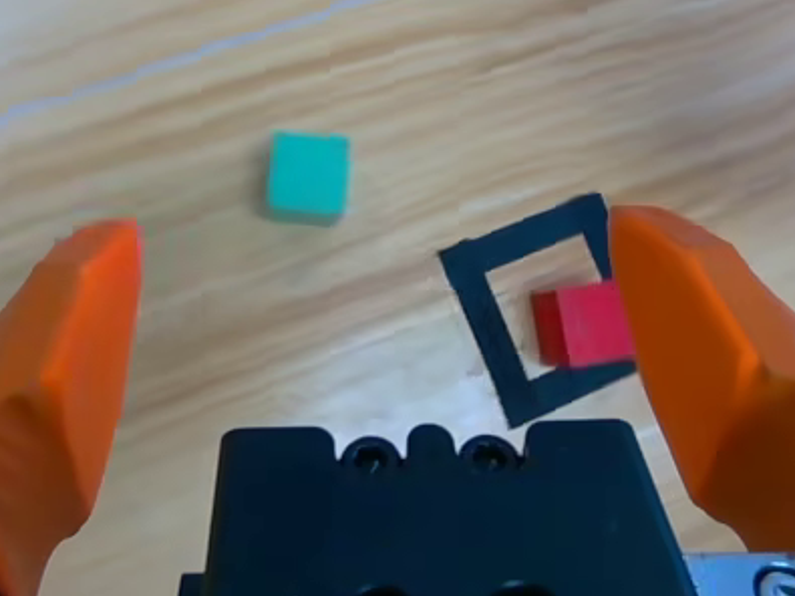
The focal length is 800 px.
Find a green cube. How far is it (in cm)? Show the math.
Position in the image: (310, 164)
Opposite edges: (304, 223), (311, 135)
Apparent span = sqrt((311 - 304)**2 + (223 - 135)**2) = 88 px
Real span ~ 4.5 cm
Depth = focal length * real span / apparent span = 800 * 4.5 / 88 = 40.9 cm
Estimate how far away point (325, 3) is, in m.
0.466
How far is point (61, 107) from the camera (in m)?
0.440
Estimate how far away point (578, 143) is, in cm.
46.1
